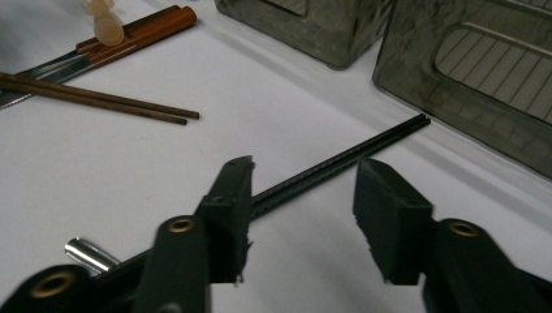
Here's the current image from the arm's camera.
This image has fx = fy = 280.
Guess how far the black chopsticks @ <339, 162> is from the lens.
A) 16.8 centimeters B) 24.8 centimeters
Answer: A) 16.8 centimeters
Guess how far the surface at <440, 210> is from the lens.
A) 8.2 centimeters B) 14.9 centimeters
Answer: B) 14.9 centimeters
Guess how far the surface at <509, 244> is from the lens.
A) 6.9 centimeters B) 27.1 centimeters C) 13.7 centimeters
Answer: C) 13.7 centimeters
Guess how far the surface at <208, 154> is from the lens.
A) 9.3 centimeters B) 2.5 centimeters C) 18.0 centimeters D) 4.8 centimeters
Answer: C) 18.0 centimeters
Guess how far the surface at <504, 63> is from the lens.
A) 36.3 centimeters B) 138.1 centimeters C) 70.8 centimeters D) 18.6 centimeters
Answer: D) 18.6 centimeters
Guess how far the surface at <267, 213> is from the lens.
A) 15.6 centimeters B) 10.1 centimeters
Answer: A) 15.6 centimeters
